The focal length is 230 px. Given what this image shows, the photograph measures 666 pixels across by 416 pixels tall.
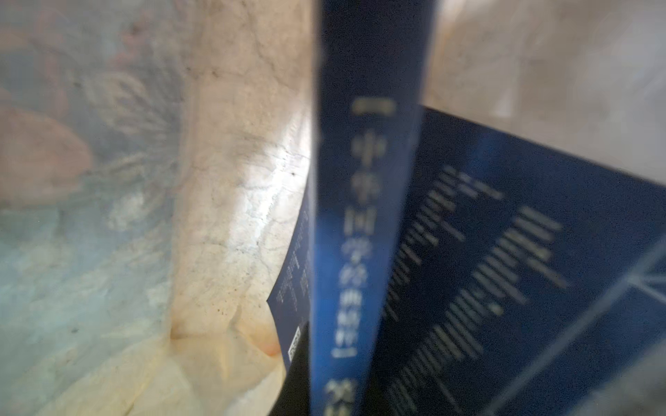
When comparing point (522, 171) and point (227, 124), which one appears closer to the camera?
point (522, 171)

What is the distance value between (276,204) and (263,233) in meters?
0.02

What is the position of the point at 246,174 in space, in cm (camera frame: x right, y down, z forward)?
(-4.3, -1.4, 12.0)

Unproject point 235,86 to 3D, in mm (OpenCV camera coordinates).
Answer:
(-41, -48, 102)

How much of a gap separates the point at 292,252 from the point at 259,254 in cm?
2.1

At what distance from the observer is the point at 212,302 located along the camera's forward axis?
14.7 cm

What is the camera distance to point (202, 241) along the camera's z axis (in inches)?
4.88

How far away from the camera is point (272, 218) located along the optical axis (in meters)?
0.14

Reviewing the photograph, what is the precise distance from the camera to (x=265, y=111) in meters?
0.11

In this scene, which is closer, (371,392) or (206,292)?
(371,392)

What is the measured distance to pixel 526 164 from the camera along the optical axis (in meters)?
0.06

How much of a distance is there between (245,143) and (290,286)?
0.09m

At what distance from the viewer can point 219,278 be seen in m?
0.14

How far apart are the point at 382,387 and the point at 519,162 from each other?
0.08m

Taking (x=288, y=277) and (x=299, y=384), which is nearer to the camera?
(x=299, y=384)

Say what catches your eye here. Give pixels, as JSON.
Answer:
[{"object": "books", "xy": [359, 234]}]

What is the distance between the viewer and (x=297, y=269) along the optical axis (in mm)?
143

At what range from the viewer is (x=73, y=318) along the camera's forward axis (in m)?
0.09
